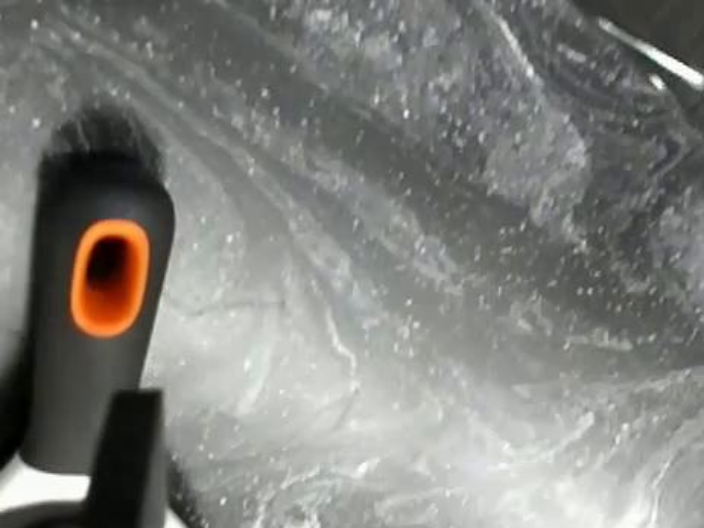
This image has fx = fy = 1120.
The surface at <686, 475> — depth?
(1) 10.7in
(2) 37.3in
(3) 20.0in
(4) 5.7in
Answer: 3
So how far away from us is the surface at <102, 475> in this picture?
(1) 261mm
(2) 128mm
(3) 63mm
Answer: 2
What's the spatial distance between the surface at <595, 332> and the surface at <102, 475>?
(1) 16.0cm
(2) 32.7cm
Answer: 2
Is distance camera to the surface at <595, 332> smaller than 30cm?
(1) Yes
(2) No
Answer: 2
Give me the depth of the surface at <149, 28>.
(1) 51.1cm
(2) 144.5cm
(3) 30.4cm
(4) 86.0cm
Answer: 3
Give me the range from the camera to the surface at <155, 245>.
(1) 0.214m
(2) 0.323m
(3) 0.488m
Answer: 2
